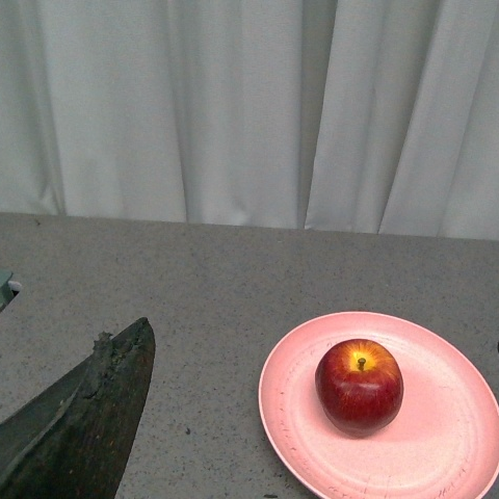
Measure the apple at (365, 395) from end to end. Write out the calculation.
Physical span ≈ 7.9 cm
Opposite edges: (338, 343), (381, 427)
Span in the image = √((381 - 338)² + (427 - 343)²) = 94 px
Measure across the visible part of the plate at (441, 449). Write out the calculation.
Physical span ≈ 22.6 cm
Opposite edges: (259, 405), (497, 405)
Span in the image = 497 - 259 = 238 px
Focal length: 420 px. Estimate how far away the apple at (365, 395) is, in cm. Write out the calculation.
Depth = focal length × physical span / span in the image = 420 × 7.9 / 94 = 35.3 cm
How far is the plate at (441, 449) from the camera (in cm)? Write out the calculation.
Depth = focal length × physical span / span in the image = 420 × 22.6 / 238 = 39.9 cm
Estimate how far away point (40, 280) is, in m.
0.56
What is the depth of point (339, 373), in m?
0.36
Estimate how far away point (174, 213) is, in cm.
70.8
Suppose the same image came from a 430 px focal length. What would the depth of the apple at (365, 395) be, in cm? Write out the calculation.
Depth = focal length × physical span / span in the image = 430 × 7.9 / 94 = 36.1 cm
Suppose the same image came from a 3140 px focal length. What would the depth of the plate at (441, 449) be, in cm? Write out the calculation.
Depth = focal length × physical span / span in the image = 3140 × 22.6 / 238 = 298.2 cm
